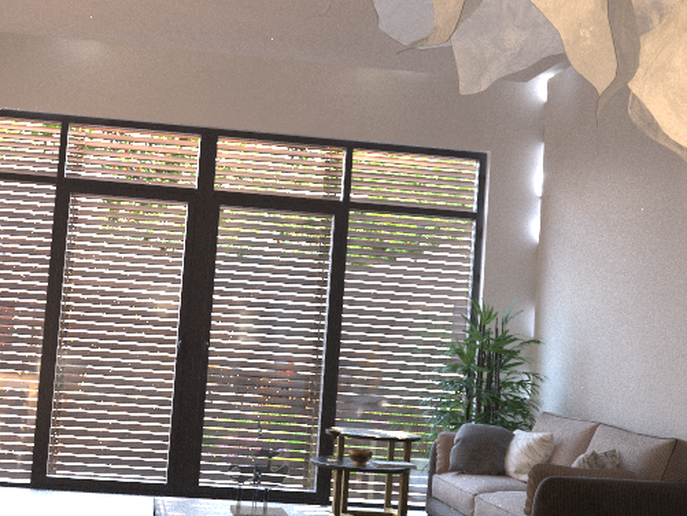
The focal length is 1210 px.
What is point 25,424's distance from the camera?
933cm

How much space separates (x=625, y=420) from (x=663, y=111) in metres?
7.09

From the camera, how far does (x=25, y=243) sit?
939 centimetres

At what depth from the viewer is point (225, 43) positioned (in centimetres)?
890

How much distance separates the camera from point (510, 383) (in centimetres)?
917

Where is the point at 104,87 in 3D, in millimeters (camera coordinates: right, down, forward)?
(-1870, -1339, 9395)

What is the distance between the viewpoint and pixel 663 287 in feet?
25.1

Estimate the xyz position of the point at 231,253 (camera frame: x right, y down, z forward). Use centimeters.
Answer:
(-90, -4, 969)

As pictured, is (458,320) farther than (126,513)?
Yes

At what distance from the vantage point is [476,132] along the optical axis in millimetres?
9921

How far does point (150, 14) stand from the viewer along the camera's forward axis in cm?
819

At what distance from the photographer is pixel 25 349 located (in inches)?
368

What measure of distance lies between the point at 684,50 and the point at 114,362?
8.63 meters

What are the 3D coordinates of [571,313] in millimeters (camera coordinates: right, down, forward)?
(1678, 409, 9135)

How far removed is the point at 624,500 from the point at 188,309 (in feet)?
13.7

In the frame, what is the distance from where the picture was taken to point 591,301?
876 centimetres

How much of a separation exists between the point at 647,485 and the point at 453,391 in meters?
3.53

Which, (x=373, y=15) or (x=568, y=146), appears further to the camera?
(x=568, y=146)

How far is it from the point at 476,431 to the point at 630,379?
3.47ft

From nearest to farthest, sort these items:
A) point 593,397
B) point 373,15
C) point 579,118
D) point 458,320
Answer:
1. point 373,15
2. point 593,397
3. point 579,118
4. point 458,320

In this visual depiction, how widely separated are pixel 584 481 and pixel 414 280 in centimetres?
371

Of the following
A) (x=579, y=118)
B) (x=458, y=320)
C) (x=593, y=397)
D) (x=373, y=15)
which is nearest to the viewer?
(x=373, y=15)
